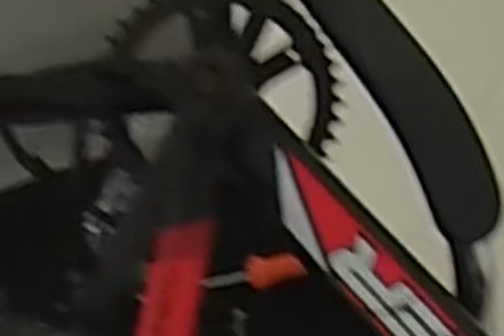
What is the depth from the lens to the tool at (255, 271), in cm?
74.0
